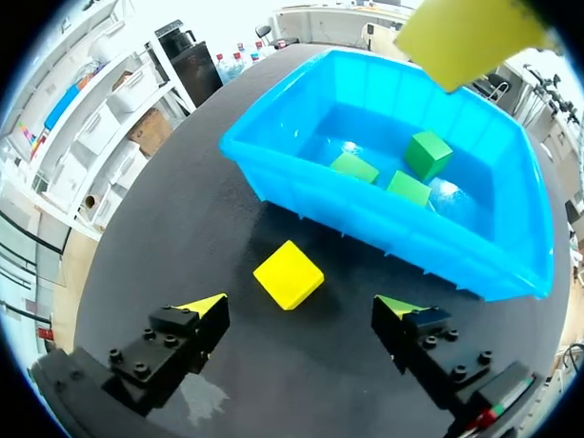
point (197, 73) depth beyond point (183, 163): 83.2 cm.
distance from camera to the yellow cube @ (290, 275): 11.2 cm.
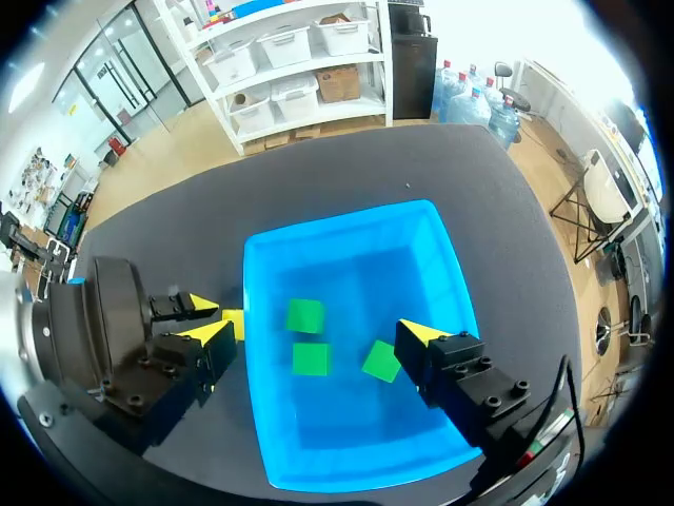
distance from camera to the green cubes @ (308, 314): 19.0 cm.
